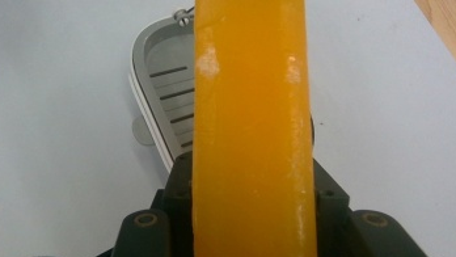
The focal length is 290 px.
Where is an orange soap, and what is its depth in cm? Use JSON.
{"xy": [252, 182], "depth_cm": 7.0}
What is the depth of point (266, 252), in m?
0.068
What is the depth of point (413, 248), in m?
0.061
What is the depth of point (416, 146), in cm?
21.9
